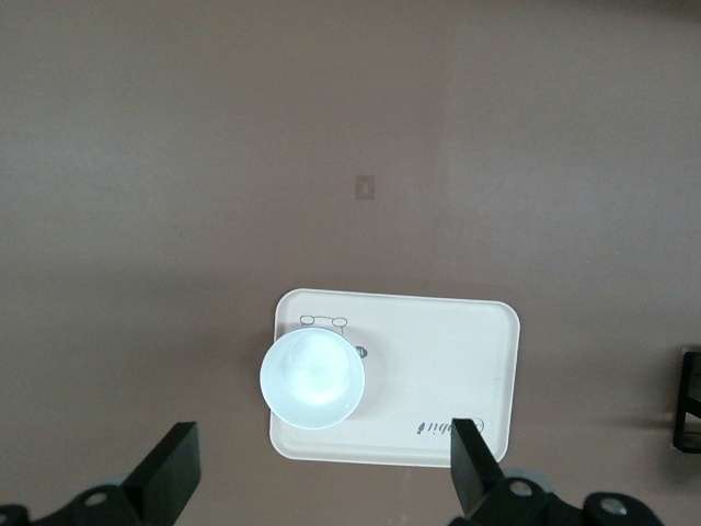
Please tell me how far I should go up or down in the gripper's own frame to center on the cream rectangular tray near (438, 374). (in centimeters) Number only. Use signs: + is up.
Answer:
-10.7
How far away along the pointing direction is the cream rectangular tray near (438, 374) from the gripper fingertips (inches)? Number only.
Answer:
14.6
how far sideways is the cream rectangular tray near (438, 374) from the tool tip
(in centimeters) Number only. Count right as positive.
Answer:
11.8
